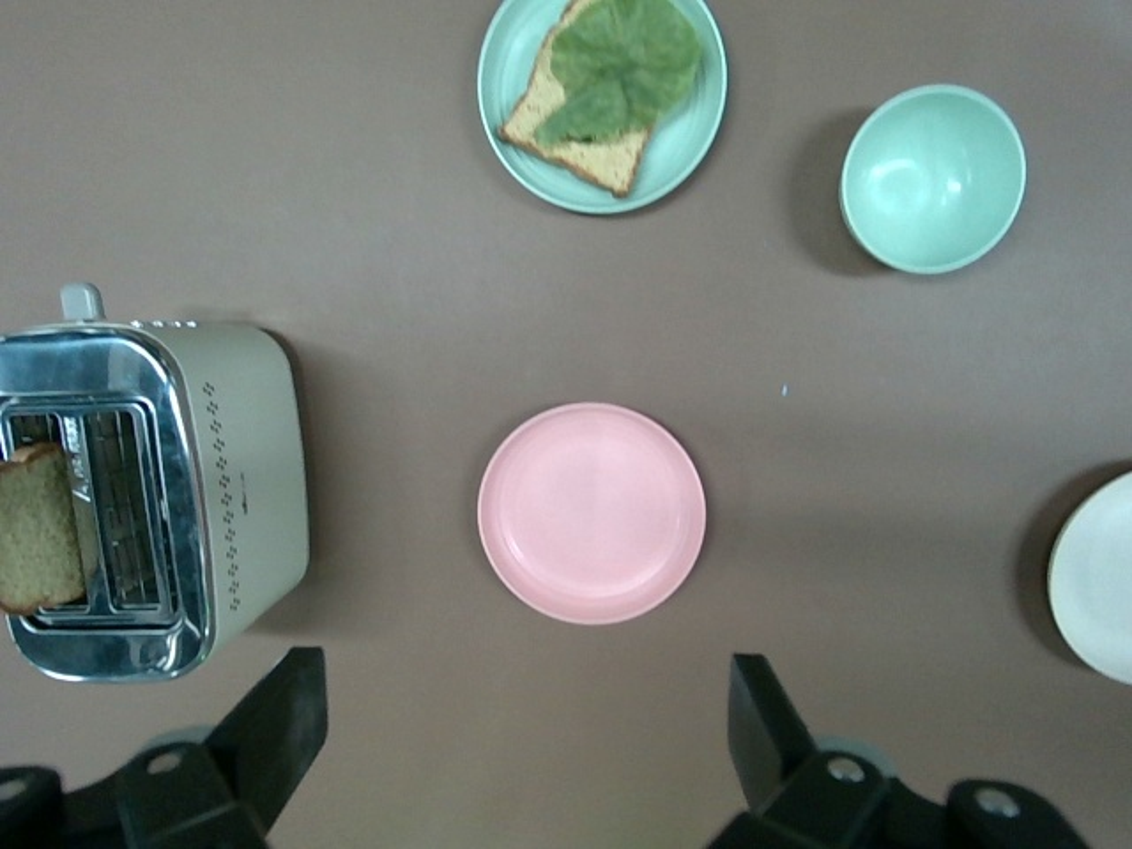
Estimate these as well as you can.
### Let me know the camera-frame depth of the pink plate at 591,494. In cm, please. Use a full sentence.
The depth of the pink plate at 591,494 is 60.8 cm.

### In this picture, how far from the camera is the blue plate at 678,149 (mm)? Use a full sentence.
The blue plate at 678,149 is at a depth of 552 mm.

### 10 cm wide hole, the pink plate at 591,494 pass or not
No

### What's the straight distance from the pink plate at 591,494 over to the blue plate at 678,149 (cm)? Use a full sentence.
From the pink plate at 591,494 to the blue plate at 678,149 it is 29.7 cm.

